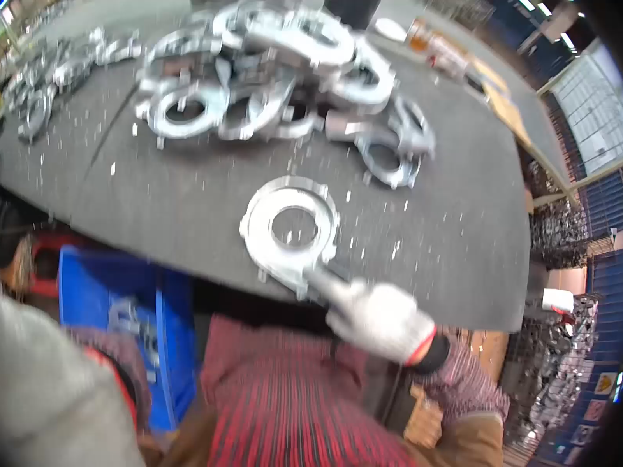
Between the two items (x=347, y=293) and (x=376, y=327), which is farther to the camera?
(x=347, y=293)

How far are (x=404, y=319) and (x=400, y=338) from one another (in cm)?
2.5

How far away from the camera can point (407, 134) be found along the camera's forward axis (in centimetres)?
40.2

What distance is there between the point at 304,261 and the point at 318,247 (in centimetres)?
3.4

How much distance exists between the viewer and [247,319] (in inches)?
20.48

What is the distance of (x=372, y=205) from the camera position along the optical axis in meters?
0.441

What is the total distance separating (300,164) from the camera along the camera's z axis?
0.432m

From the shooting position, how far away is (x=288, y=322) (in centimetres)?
52.8

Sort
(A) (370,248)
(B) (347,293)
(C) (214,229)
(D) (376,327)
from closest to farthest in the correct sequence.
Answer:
1. (D) (376,327)
2. (B) (347,293)
3. (C) (214,229)
4. (A) (370,248)

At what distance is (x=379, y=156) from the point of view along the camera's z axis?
497 millimetres

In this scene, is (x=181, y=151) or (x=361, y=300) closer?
(x=361, y=300)

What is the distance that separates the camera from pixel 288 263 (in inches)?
15.50

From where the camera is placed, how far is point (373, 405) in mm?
1061

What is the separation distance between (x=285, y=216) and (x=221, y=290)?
0.932 ft

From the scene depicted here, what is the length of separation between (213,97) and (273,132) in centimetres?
14.3

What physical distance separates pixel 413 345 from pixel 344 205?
26.8cm

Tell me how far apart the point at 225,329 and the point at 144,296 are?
44.9 centimetres

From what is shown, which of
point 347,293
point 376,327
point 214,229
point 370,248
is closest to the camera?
point 376,327

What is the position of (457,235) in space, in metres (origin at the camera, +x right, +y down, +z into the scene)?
(0.335, 0.005, 0.478)

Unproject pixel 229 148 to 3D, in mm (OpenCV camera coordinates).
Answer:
(-149, -159, 407)

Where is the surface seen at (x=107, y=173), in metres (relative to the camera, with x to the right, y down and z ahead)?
(-0.413, -0.126, 0.348)

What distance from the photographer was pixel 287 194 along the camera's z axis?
16.01 inches

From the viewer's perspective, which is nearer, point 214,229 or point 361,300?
point 361,300
